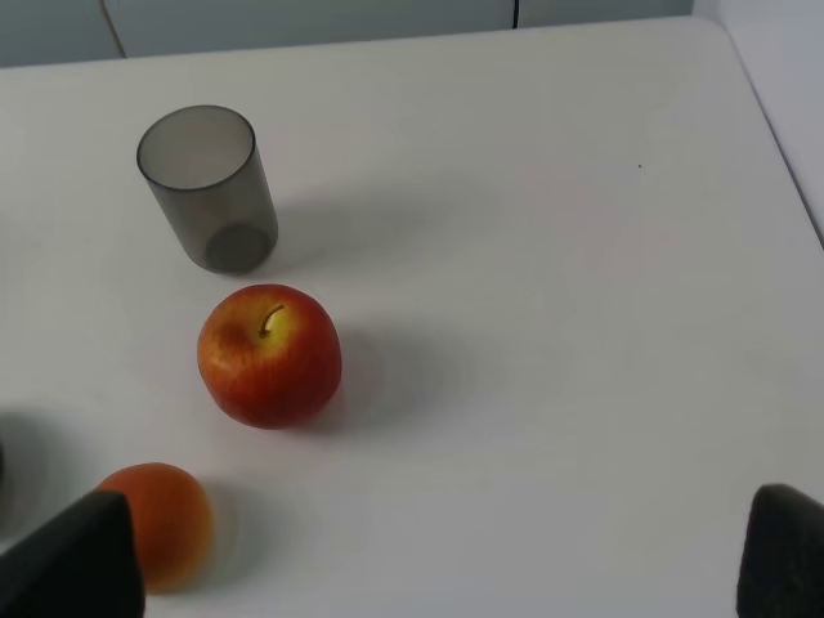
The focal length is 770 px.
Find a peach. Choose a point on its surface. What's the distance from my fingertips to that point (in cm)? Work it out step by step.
Where the fingertips would meet: at (439, 513), depth ~ 12.0 cm
Peach: at (161, 522), depth ~ 38.9 cm
Ahead = object depth - fingertip depth = 38.9 - 12.0 = 26.9 cm
Right of the fingertips ~ -12.8 cm
Down from the fingertips ~ 7.3 cm
Total distance = sqrt(ahead**2 + right**2 + down**2) = sqrt(26.9**2 + (-12.8)**2 + 7.3**2) = 30.7 cm
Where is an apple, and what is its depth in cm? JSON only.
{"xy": [268, 357], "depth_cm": 40.9}
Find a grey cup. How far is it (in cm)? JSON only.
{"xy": [207, 187], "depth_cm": 43.8}
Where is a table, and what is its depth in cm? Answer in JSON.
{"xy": [580, 258], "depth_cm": 51.7}
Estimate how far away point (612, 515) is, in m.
0.428
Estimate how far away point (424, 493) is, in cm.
43.8
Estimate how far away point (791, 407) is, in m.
0.456
